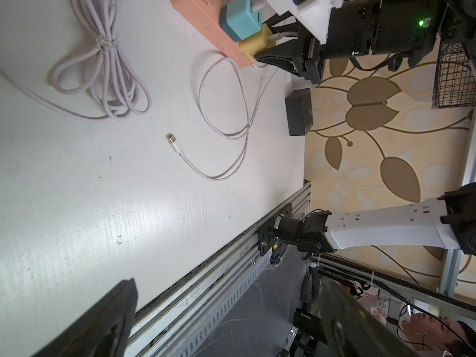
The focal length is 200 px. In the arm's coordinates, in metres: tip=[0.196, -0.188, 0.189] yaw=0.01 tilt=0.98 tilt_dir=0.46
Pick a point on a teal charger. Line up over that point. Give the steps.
Teal charger: pixel (240, 21)
Spot straight below the gripper: (88, 220)
Offset right in the picture ≈ 0.161 m
Offset up in the picture ≈ 0.223 m
Picture right, in the arm's axes = (cos(yaw), sin(yaw)) = (cos(0.01), sin(0.01)) = (1.000, 0.010)
Picture up, in the arm's axes = (-sin(yaw), cos(yaw)) = (-0.010, 1.000)
Move = offset right * picture right + offset up * picture up = 0.161 * (1.000, 0.010) + 0.223 * (-0.010, 1.000) = (0.159, 0.225) m
Target = tip + move = (0.196, -0.188) + (0.159, 0.225) = (0.355, 0.037) m
Length of the move = sqrt(0.159^2 + 0.225^2) = 0.276 m
Lined up to begin with (within 0.02 m)? 0.276 >= 0.02, so no
